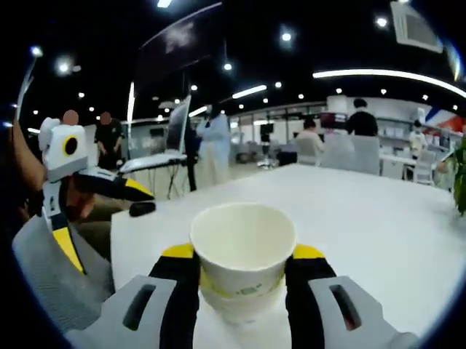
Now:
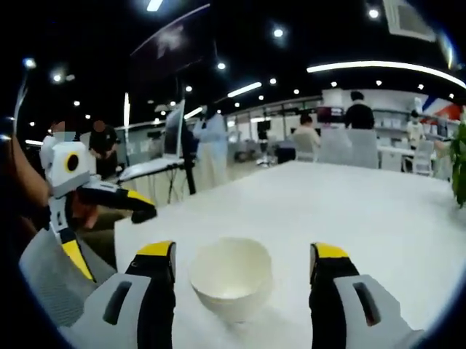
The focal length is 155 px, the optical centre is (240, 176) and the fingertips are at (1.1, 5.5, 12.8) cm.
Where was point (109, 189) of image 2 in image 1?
[107, 177]
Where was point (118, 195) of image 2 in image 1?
[116, 183]
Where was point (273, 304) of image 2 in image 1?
[275, 303]
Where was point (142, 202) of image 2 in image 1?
[141, 192]
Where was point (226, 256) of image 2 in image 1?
[232, 252]
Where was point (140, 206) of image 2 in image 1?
[138, 196]
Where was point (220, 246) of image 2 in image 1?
[225, 241]
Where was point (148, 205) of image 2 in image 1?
[147, 196]
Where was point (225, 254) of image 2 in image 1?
[231, 250]
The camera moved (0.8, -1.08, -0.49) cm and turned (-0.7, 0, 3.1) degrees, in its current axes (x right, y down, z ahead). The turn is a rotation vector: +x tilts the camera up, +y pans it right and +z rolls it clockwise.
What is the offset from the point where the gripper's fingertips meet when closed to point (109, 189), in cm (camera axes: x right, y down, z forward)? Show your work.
Same point in image 1: (107, 177)
Lens distortion: too large to triangulate
Depth ≈ 17.6 cm
Right of the camera ≈ -20.4 cm
Down from the camera ≈ 2.0 cm
From the fingertips = (right, down, depth) - fingertips = (-20.4, 2.0, 17.6) - (1.1, 5.5, 12.8) = (-21.5, -3.5, 4.8) cm
If I closed now, would that point be between the fingertips? no
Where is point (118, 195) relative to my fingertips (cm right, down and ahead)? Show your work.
Same point in image 1: (116, 183)
Lens distortion: too large to triangulate
Depth ≈ 18.2 cm
Right of the camera ≈ -18.8 cm
Down from the camera ≈ 2.9 cm
From the fingertips = (right, down, depth) - fingertips = (-18.8, 2.9, 18.2) - (1.1, 5.5, 12.8) = (-19.9, -2.6, 5.4) cm
If I closed now, would that point be between the fingertips? no
